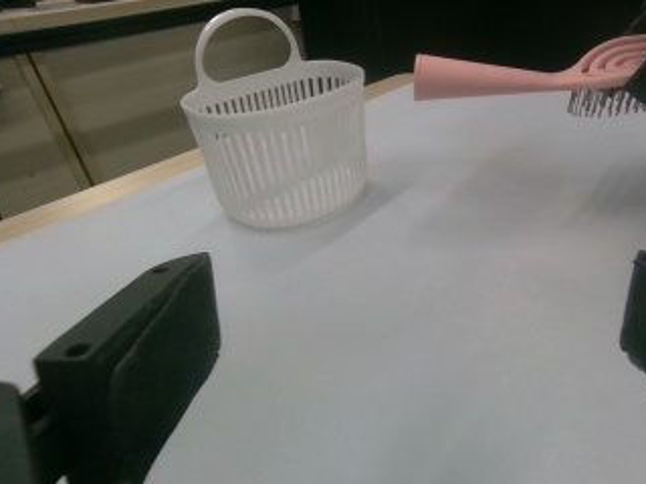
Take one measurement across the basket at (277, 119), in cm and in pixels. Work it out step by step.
Actual size ≈ 12.1 cm
Edge pixels: (189, 120), (362, 114)
Apparent size = √((362 - 189)² + (120 - 114)²) = 173 px
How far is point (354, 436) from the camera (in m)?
0.19
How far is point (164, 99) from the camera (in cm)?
140.2
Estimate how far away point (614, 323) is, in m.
0.24
